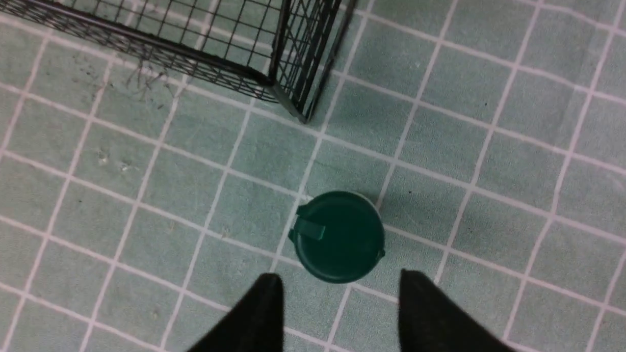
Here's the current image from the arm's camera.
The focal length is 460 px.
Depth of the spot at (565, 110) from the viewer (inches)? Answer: around 10.9 in
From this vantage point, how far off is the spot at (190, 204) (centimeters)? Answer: around 29.4 cm
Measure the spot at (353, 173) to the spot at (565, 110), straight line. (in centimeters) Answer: around 13.3 cm
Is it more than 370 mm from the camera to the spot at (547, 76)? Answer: no
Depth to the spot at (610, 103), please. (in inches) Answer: around 10.8 in
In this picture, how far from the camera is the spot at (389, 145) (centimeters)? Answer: around 28.4 cm
